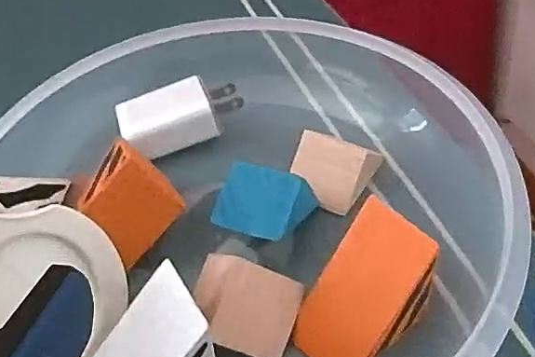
For the orange block located at (372, 290) to get to the blue block located at (263, 201), it must be dragged across the image to the left.
For the blue block located at (263, 201) versus the orange block located at (372, 290) in the camera frame, the vertical direction is up.
